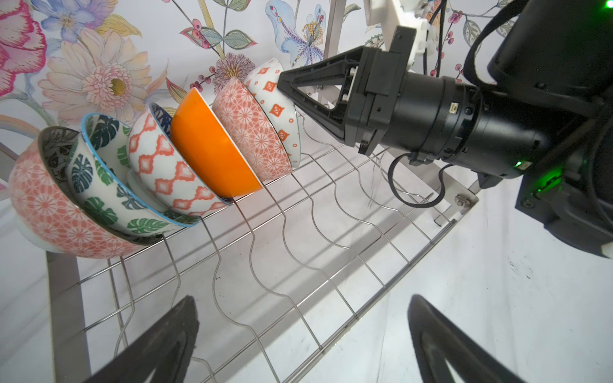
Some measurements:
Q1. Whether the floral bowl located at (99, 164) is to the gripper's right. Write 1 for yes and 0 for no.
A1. 0

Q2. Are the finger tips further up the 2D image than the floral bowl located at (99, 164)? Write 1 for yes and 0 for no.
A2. 0

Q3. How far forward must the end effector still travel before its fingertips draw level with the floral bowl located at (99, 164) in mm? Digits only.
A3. 77

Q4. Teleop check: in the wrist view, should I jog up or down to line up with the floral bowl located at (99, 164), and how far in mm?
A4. up by 35

